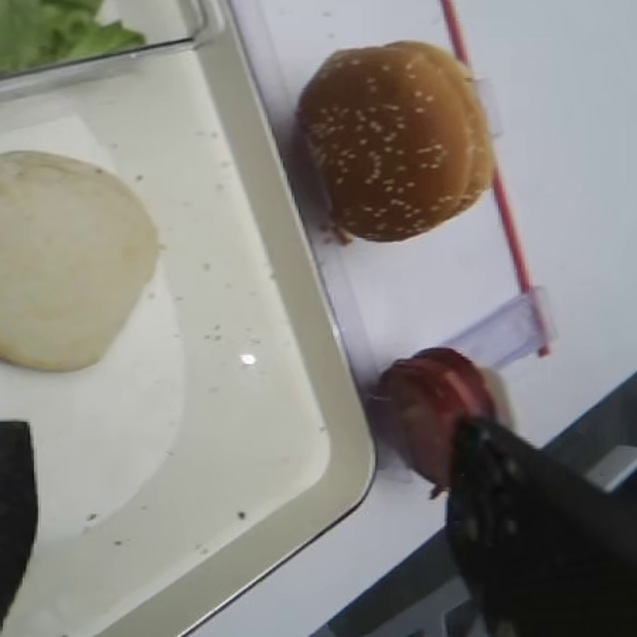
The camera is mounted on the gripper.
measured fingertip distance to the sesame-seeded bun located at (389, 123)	21.0 centimetres
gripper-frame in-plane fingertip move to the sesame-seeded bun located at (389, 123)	right by 6.4 centimetres and up by 3.5 centimetres
